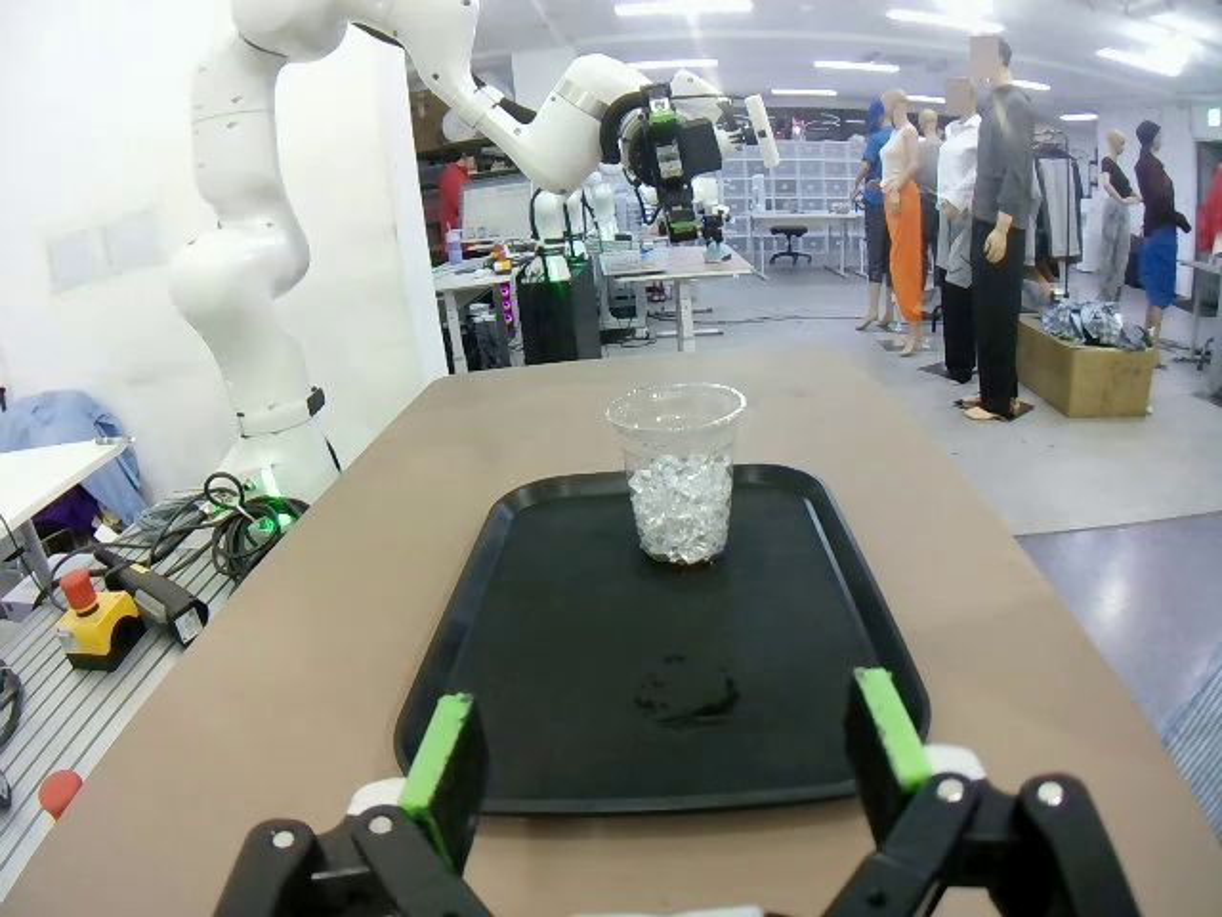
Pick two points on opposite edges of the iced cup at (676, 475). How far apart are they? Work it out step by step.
Physical size ~ 11.6 cm
Edge pixels: (676, 384), (676, 564)
Apparent size = 564 - 384 = 180 px
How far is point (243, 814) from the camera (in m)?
0.28
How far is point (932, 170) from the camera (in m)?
3.39
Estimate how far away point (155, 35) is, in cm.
152.6
